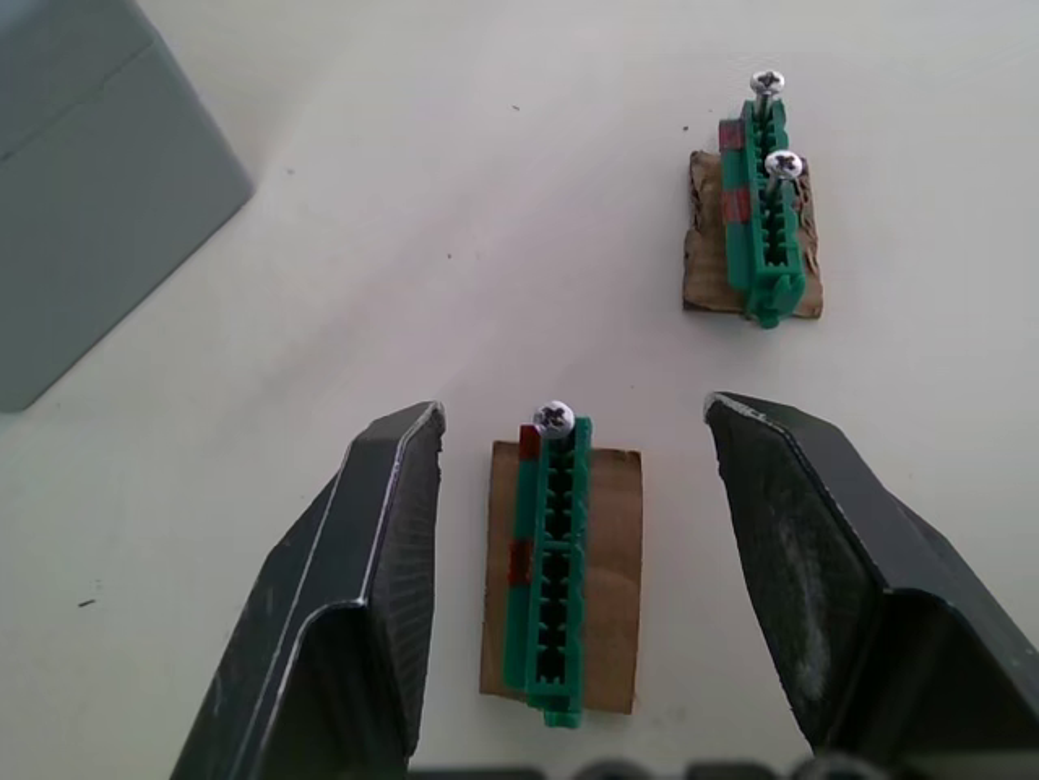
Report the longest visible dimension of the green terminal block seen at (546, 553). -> around 4.2 cm
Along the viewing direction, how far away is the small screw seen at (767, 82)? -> around 12.3 cm
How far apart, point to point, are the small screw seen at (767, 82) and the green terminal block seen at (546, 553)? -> around 9.9 cm
